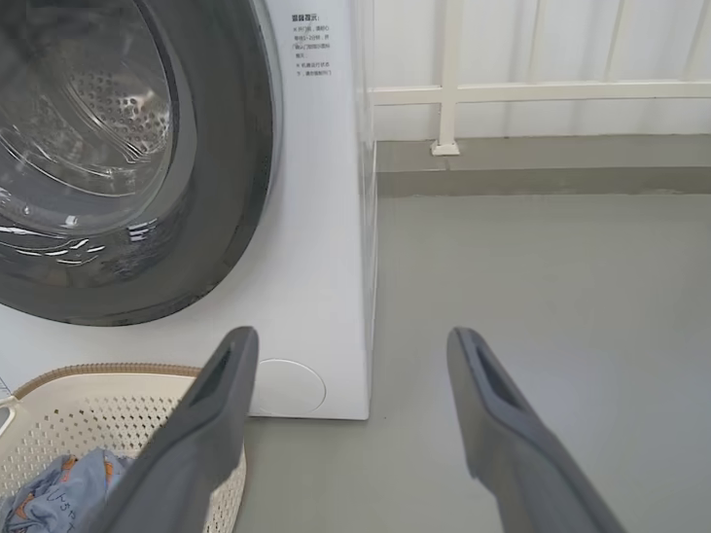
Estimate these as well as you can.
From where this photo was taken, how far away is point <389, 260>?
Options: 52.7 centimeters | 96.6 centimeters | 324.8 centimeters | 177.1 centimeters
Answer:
96.6 centimeters
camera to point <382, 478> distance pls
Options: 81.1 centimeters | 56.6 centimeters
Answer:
56.6 centimeters
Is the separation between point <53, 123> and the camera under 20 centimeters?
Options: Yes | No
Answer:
No
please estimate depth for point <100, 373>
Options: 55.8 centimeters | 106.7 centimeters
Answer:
55.8 centimeters
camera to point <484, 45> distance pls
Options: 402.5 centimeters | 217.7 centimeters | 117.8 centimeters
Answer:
117.8 centimeters
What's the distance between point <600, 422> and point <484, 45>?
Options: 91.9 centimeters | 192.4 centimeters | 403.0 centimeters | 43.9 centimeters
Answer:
91.9 centimeters
